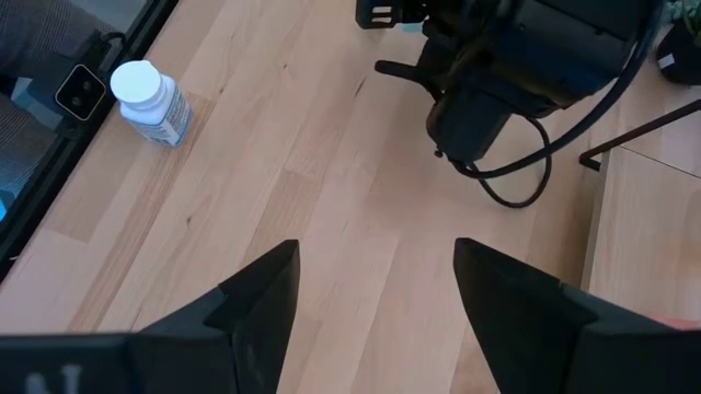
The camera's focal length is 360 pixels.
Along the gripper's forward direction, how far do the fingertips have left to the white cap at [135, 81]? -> 21.7 cm
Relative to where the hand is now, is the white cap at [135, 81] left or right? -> Left
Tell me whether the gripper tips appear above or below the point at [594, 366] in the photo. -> Above
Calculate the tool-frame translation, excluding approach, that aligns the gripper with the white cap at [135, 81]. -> Left: 19.0 cm, then up: 4.1 cm
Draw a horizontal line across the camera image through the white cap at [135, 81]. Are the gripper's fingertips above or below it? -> Below
